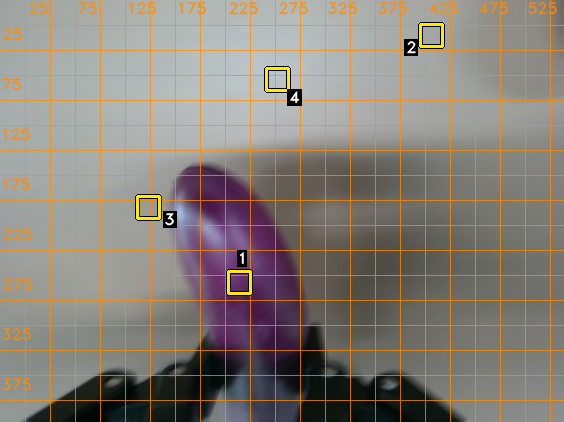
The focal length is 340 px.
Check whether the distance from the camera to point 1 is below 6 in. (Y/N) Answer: Y
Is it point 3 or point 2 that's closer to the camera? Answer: point 2
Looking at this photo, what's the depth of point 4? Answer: 6.7 in
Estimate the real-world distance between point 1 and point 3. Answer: 4.1 in
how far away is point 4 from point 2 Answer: 3.0 in
